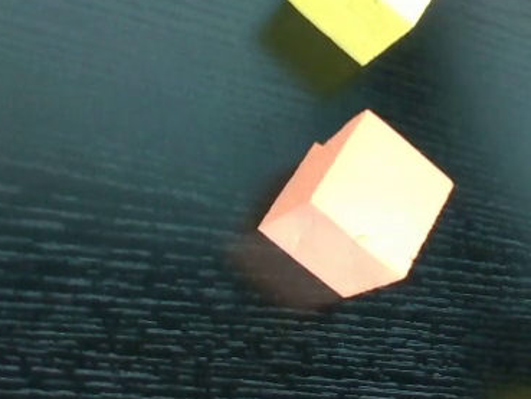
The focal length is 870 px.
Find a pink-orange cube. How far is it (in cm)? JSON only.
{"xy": [357, 209], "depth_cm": 25.2}
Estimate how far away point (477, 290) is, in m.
0.31
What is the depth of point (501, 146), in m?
0.34
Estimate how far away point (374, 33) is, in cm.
29.7
